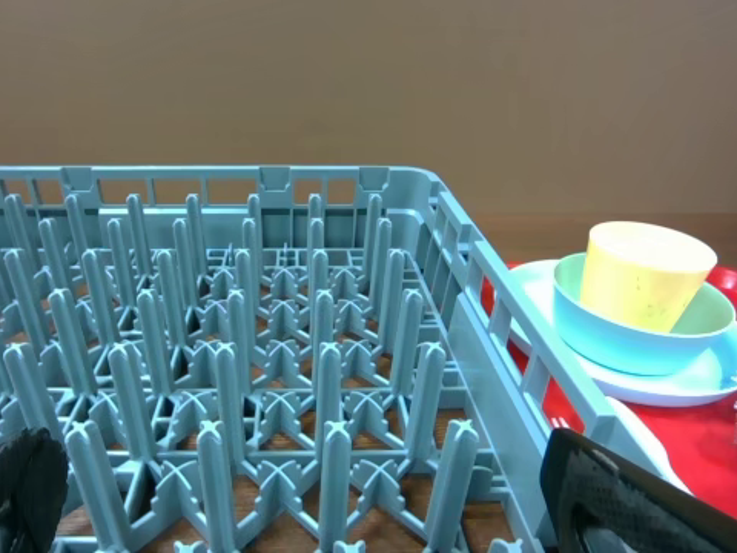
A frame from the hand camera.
(1) How much more must the gripper move forward for its fingers to be level with the cup seen at [650, 263]?
[a] 9 cm [b] 14 cm [c] 23 cm
Solution: c
(2) Q: lateral offset of the plate seen at [700, 384] from the end effector's fingertips.
[a] 28 cm right [b] 28 cm left
Solution: a
(3) How much space is there between your fingertips and the light-blue bowl seen at [639, 352]?
[a] 34 cm [b] 24 cm [c] 17 cm
Solution: a
(4) Work out how far left or right the cup seen at [650, 263] is from the claw.
[a] 23 cm left [b] 23 cm right
Solution: b
(5) Determine if the end effector, advanced 50 cm along its pointing direction, would still be short of the plate seen at [700, 384].
[a] Yes [b] No
Solution: b
